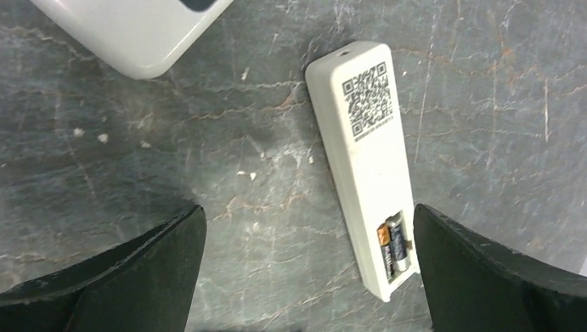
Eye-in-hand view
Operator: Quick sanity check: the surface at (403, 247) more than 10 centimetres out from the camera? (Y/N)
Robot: Y
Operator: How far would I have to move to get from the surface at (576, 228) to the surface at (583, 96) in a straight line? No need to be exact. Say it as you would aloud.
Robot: twenty-two centimetres
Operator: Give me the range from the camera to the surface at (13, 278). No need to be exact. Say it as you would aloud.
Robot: twelve centimetres
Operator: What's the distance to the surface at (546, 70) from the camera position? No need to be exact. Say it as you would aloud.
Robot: twenty-nine centimetres
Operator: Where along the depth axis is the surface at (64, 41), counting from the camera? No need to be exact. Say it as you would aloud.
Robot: eleven centimetres
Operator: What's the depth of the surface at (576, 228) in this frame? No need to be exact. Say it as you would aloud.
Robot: forty-seven centimetres
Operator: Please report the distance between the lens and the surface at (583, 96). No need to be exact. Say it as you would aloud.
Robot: thirty-five centimetres
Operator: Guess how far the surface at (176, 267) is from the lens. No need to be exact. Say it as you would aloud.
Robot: twelve centimetres
